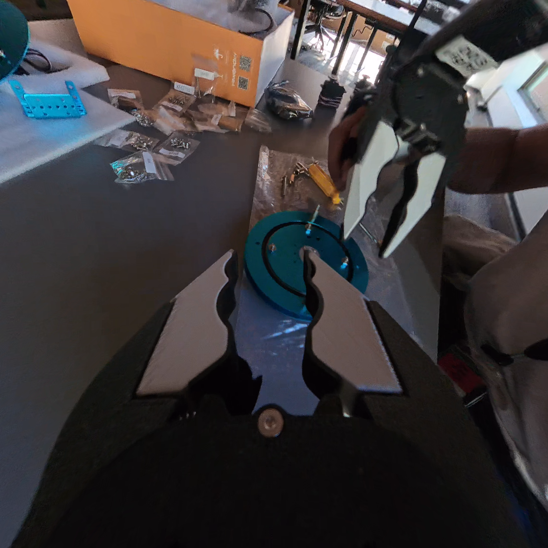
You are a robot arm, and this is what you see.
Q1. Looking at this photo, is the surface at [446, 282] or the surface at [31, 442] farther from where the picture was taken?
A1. the surface at [446, 282]

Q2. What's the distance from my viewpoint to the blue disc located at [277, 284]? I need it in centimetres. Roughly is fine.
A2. Looks like 20 cm.

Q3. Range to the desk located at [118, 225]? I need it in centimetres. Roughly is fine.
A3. Its depth is about 22 cm.

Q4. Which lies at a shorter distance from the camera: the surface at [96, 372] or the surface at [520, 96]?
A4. The surface at [96, 372] is closer.

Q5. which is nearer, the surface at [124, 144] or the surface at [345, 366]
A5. The surface at [345, 366] is the nearer one.

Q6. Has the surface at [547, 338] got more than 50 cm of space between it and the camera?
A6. nope

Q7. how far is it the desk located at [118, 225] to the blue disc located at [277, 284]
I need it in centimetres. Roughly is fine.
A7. approx 16 cm

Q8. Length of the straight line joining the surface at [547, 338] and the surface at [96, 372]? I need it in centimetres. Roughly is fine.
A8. Around 45 cm, point to point.

